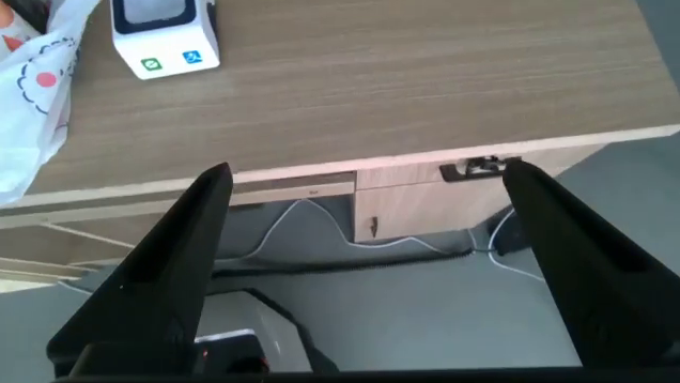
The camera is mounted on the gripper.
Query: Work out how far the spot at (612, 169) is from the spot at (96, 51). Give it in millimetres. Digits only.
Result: 1411
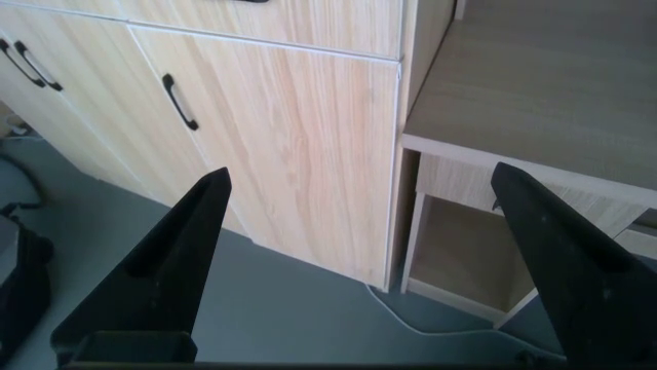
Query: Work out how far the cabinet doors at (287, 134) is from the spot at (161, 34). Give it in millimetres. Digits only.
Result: 243
